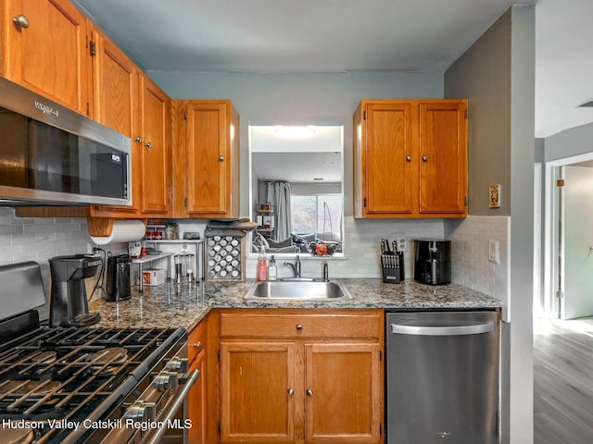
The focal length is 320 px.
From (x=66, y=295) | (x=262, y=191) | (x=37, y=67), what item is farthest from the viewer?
(x=262, y=191)

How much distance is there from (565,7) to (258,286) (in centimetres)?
249

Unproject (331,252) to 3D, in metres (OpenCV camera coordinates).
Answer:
(0.28, 0.25, 2.59)

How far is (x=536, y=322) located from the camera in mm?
4227

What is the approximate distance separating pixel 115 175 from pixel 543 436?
2.88 m

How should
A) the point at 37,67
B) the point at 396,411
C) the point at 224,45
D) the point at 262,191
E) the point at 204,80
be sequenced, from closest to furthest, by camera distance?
1. the point at 37,67
2. the point at 396,411
3. the point at 224,45
4. the point at 204,80
5. the point at 262,191

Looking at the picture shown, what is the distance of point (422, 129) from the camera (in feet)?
7.20

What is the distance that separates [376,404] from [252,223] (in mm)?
1439

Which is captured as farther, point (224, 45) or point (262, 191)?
point (262, 191)

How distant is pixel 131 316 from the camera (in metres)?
1.61

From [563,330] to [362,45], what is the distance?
416 cm

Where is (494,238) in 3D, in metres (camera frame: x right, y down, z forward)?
(1.17, 0.10, 1.89)

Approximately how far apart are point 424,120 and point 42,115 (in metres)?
2.09

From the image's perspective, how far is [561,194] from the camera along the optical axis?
4219 mm

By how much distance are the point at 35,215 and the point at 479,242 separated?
242 cm

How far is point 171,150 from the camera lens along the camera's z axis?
2180 mm

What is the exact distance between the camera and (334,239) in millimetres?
3314

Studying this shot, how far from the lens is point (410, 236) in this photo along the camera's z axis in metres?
2.54

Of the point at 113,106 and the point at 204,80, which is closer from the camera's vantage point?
the point at 113,106

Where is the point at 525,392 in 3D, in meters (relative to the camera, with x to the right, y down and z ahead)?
(1.26, 0.94, 1.76)

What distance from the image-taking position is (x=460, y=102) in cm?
218

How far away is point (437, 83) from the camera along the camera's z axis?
8.36ft

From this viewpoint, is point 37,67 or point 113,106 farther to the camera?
point 113,106
